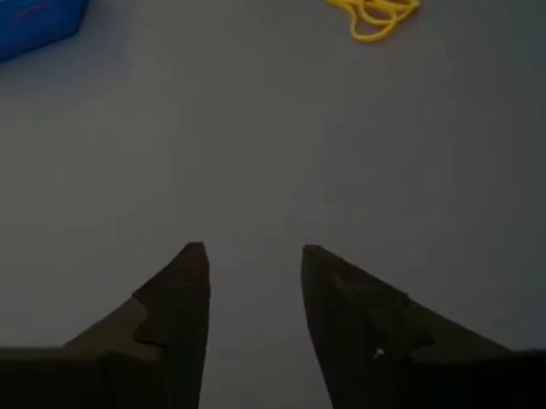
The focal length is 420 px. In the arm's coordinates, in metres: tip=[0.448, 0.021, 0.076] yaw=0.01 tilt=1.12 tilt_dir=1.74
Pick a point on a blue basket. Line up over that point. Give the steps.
Blue basket: pixel (10, 8)
Going straight down, the gripper lands at: (309, 361)
Gap right in the picture: about -0.209 m
Gap up in the picture: about 0.314 m
Picture right, in the arm's axes = (cos(yaw), sin(yaw)) = (cos(0.01), sin(0.01)) = (1.000, 0.010)
Picture up, in the arm's axes = (-sin(yaw), cos(yaw)) = (-0.010, 1.000)
Move = gap right * picture right + gap up * picture up = -0.209 * (1.000, 0.010) + 0.314 * (-0.010, 1.000) = (-0.212, 0.312) m
Target = tip + move = (0.448, 0.021) + (-0.212, 0.312) = (0.236, 0.333) m
Distance to move = sqrt((-0.212)^2 + 0.312^2) = 0.377 m
Lined up before the move (within 0.02 m)? 0.377 >= 0.02, so no
